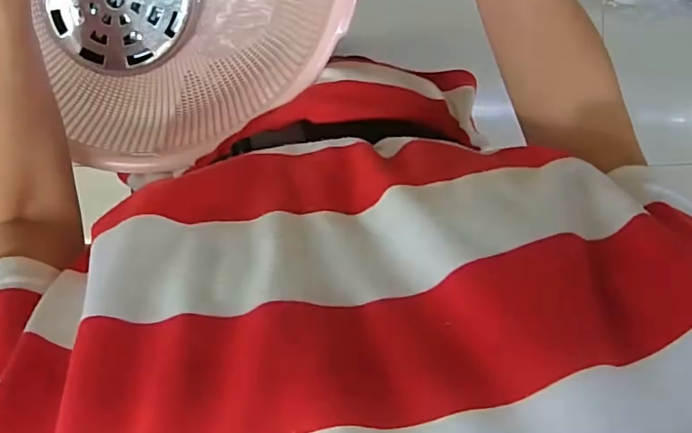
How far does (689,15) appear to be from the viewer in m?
1.177

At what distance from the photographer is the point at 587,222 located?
0.718ft

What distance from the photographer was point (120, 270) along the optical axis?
23.6 centimetres

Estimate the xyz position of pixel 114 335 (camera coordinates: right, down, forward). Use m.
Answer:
(-0.094, 0.053, 0.211)

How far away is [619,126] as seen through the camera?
312 mm

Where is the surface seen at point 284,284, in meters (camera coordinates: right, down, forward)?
(-0.025, 0.029, 0.230)

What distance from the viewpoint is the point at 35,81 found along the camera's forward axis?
29.5cm

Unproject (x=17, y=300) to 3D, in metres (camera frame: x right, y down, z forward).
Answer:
(-0.166, 0.051, 0.244)

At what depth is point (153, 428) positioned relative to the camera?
0.185 metres

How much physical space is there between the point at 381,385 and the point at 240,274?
0.083m

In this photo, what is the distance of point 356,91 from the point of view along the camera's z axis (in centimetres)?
38.5

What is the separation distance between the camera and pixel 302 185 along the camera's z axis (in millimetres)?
287

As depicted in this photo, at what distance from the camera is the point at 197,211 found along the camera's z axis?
0.887 ft
